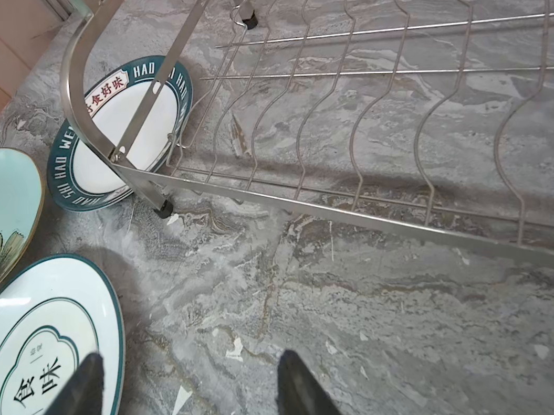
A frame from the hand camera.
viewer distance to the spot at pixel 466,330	0.224 metres.
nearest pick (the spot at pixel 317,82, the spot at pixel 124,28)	The spot at pixel 317,82.
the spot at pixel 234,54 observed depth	0.386 metres.
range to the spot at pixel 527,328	0.218 metres.
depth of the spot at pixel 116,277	0.306 metres.
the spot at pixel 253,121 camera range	0.334 metres.
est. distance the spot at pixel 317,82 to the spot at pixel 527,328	0.214 metres.
